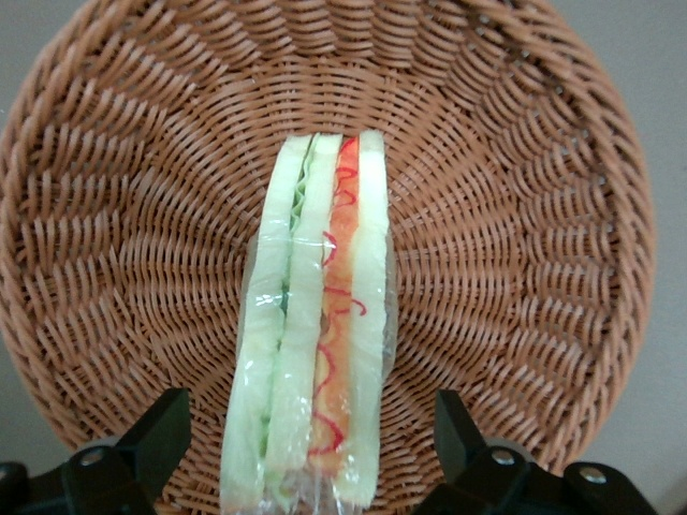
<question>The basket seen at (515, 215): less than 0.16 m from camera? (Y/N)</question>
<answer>N</answer>
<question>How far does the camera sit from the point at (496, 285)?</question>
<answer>About 0.221 m.</answer>
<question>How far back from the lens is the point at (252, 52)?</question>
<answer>About 0.199 m.</answer>
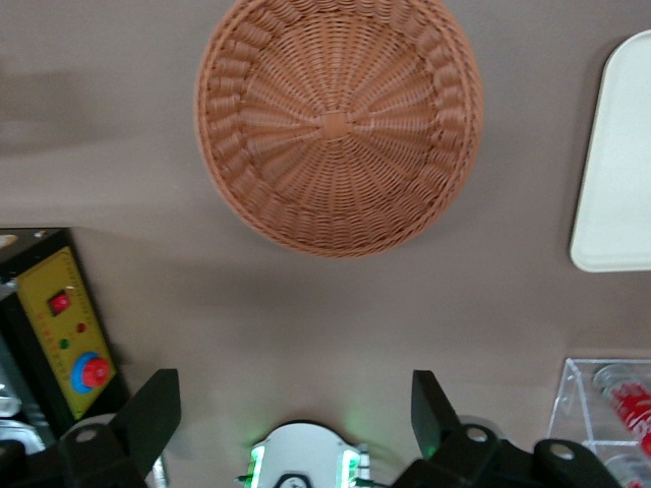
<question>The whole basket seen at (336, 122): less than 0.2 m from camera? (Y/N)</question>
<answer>N</answer>
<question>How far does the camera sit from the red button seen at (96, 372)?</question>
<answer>About 0.569 m.</answer>
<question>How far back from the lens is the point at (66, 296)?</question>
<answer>About 0.530 m.</answer>
